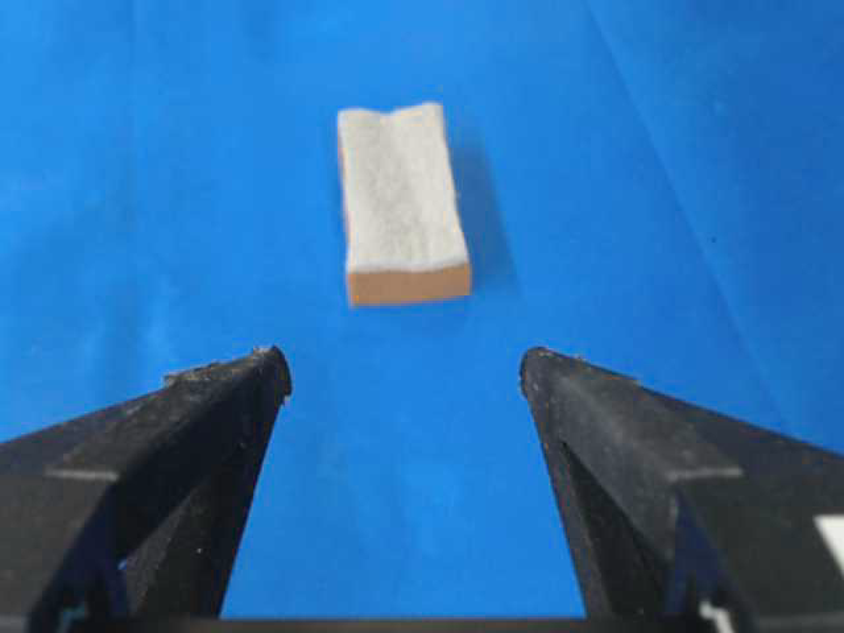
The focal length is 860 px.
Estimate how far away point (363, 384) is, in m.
0.377
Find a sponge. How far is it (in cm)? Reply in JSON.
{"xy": [405, 244], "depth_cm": 39.1}
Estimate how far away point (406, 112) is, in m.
0.446
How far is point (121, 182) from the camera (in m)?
0.452
